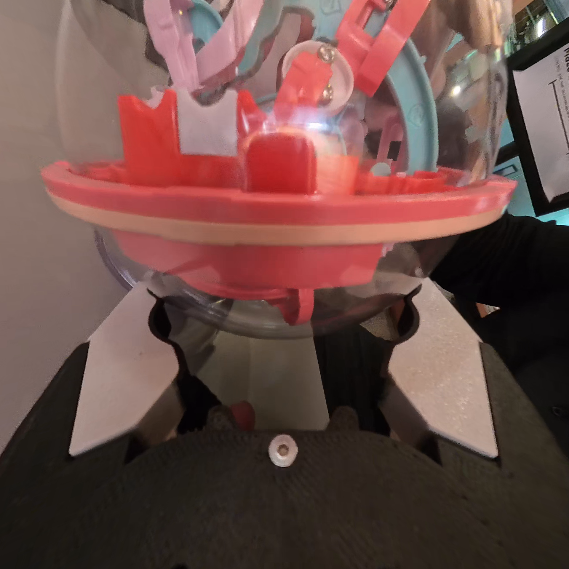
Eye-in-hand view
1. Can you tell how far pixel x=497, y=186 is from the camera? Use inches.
Approximately 2.5 inches.
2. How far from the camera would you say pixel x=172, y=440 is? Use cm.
Somewhere near 5.1 centimeters.
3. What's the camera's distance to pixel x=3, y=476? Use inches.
Close to 1.9 inches.
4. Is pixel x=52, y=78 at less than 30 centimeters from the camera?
Yes
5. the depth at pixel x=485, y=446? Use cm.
Pixel x=485, y=446 sits about 5.3 centimeters away.
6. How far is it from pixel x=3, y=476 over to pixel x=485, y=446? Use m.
It comes to 0.102 meters.
